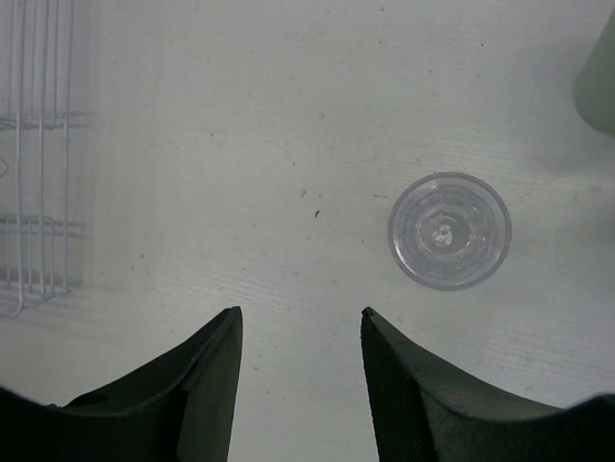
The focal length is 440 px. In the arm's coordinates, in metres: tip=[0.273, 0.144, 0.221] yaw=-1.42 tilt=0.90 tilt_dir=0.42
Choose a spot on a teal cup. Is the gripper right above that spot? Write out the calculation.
Teal cup: pixel (611, 91)
Spot straight below the gripper: (383, 266)
Error right in the picture ~ 0.134 m
Error up in the picture ~ 0.102 m
Picture right, in the arm's axes = (cos(yaw), sin(yaw)) = (cos(-1.42), sin(-1.42)) = (0.150, -0.989)
Picture up, in the arm's axes = (-sin(yaw), cos(yaw)) = (0.989, 0.150)
Move = error right * picture right + error up * picture up = 0.134 * (0.150, -0.989) + 0.102 * (0.989, 0.150) = (0.121, -0.117) m
New position = tip + move = (0.273, 0.144) + (0.121, -0.117) = (0.394, 0.027) m
Distance to move = sqrt(0.121**2 + (-0.117)**2) = 0.168 m
Lined up (within 0.02 m)? 0.168 >= 0.02, so no
